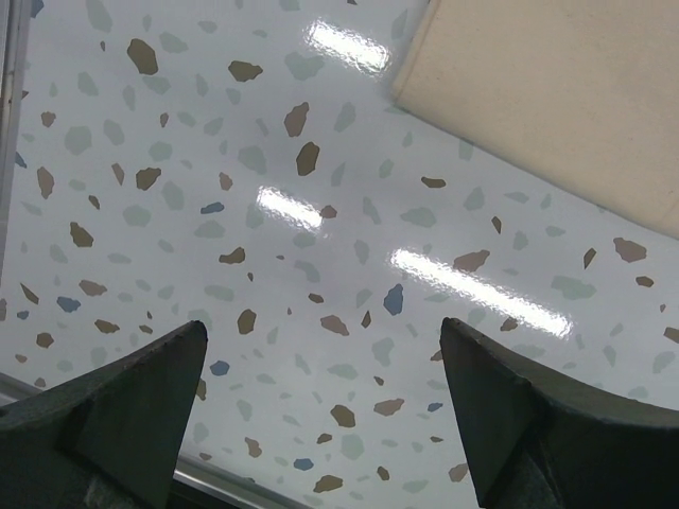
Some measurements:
The cloth at (562,87) lies at roughly 0.215 m from the camera.
The side offset from the fingertips to the cloth at (562,87) works out to 0.123 m to the right.
